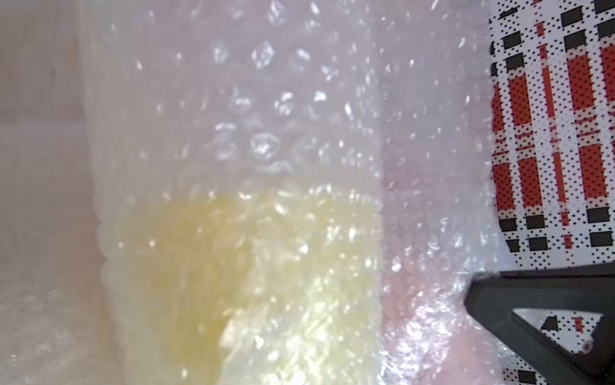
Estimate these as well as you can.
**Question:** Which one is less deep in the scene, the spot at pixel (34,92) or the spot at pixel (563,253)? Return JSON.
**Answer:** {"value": "spot at pixel (34,92)"}

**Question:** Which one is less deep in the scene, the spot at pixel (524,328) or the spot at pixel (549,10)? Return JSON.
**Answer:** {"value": "spot at pixel (524,328)"}

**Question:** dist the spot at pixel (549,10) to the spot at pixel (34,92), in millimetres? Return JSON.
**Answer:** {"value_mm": 724}

